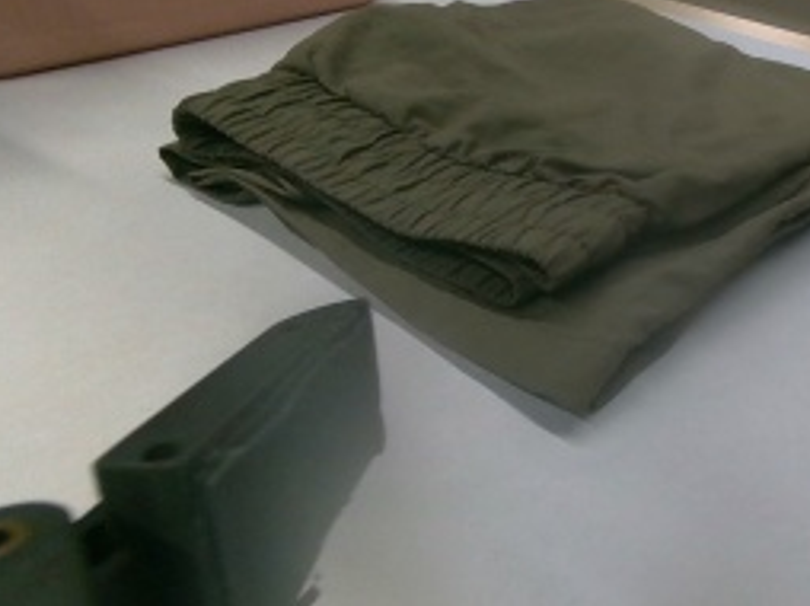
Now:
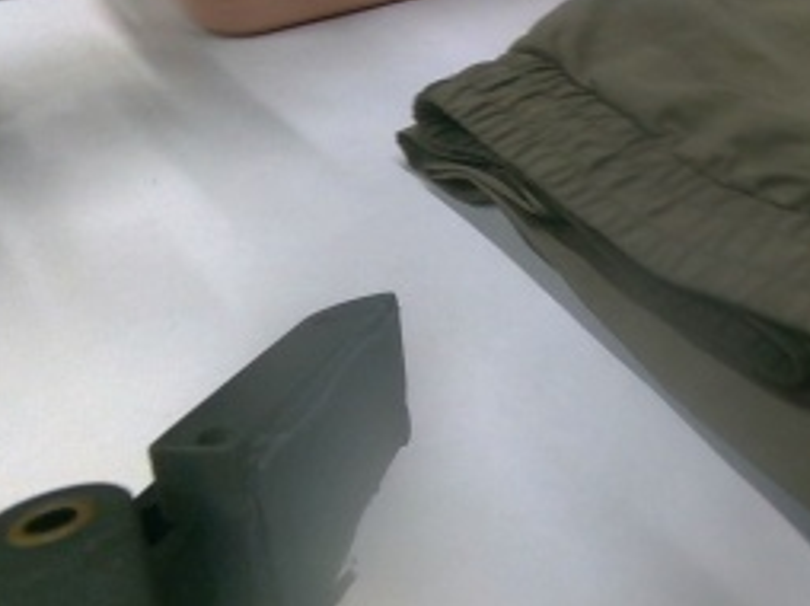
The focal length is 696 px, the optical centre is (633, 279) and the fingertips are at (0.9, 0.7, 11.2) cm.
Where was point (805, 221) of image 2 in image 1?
[527, 182]
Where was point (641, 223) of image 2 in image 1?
[388, 197]
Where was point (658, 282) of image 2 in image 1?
[401, 240]
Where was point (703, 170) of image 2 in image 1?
[445, 154]
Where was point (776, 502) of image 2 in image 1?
[500, 393]
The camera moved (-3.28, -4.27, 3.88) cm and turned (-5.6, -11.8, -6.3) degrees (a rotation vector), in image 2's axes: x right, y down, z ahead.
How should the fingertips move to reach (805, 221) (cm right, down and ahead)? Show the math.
In image 1: (527, 182)
Lens distortion: small
Corrected for the turn = (527, 182) rotated by (5.6, 11.8, 6.3) degrees = (686, 109)
Disparity in x = 686 - 805 = -119 px
Pixels from centre = 686 - 633 = 53 px
Depth = (focal length × move right - pixels from centre × move ahead) / disparity = (696 × (-3.28) - 53 × 3.88) / (-119) = (-2282.88 - 205.64) / (-119) = -2488.52 / (-119) = 20.9 cm
Right of the camera = (x - centre x) × depth / focal length = (805 - 633) × 20.9 / 696 = 5.2 cm
Down from the camera = (y - centre y) × depth / focal length = (221 - 279) × 20.9 / 696 = -1.7 cm
From the fingertips = (right, down, depth) - fingertips = (5.2, -1.7, 20.9) - (0.9, 0.7, 11.2) = (4.3, -2.4, 9.7) cm
Between the fingers? no
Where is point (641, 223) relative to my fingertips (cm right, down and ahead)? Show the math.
In image 1: (388, 197)
Lens distortion: small
Corrected for the turn = (388, 197) rotated by (5.6, 11.8, 6.3) degrees = (551, 114)
Disparity in y = 114 - 223 = -109 px
Pixels from centre = 114 - 279 = -165 px
Depth = (focal length × move down - pixels from centre × move ahead) / disparity = (696 × (-4.27) - (-165) × 3.88) / (-109) = (-2971.92 - (-640.2)) / (-109) = -2331.72 / (-109) = 21.4 cm
Right of the camera = (x - centre x) × depth / focal length = (641 - 633) × 21.4 / 696 = 0.2 cm
Down from the camera = (y - centre y) × depth / focal length = (223 - 279) × 21.4 / 696 = -1.7 cm
From the fingertips = (right, down, depth) - fingertips = (0.2, -1.7, 21.4) - (0.9, 0.7, 11.2) = (-0.7, -2.4, 10.2) cm
Between the fingers? no
